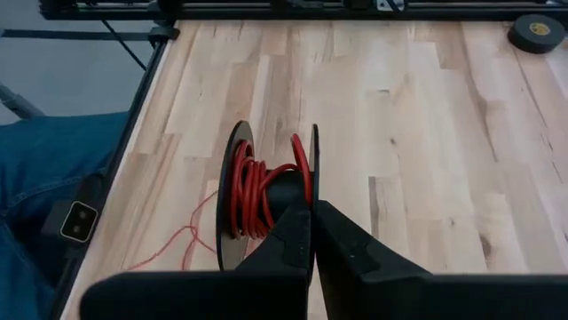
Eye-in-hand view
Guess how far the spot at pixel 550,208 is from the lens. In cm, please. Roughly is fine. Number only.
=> 36
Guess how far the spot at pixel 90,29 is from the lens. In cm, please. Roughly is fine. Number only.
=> 174
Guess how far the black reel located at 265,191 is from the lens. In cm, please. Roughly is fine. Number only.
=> 12
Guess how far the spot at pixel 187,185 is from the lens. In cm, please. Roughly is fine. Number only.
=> 40
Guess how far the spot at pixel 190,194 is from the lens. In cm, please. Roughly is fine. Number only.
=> 40
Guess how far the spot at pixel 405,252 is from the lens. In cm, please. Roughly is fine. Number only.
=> 35
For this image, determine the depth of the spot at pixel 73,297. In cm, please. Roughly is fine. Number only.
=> 34
